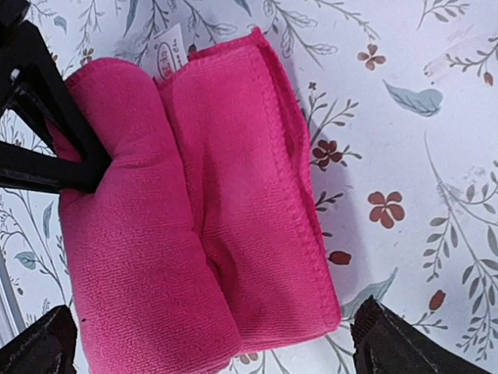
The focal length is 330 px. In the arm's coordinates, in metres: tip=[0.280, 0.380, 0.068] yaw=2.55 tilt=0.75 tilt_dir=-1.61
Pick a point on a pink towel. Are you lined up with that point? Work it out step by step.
Pink towel: pixel (197, 264)
Going straight down, the gripper lands at: (258, 296)
Gap right in the picture ≈ -0.019 m
Gap up in the picture ≈ 0.015 m
Picture right, in the arm's axes = (cos(yaw), sin(yaw)) = (cos(2.55), sin(2.55)) = (-0.830, 0.558)
Picture up, in the arm's axes = (-sin(yaw), cos(yaw)) = (-0.558, -0.830)
Move = gap right × picture right + gap up × picture up = -0.019 × (-0.830, 0.558) + 0.015 × (-0.558, -0.830) = (0.007, -0.023) m
Goal = tip + move = (0.280, 0.380) + (0.007, -0.023) = (0.287, 0.357) m
Distance to move = √(0.007² + (-0.023)²) = 0.024 m
Lined up (within 0.02 m)? 0.024 ≥ 0.02, so no
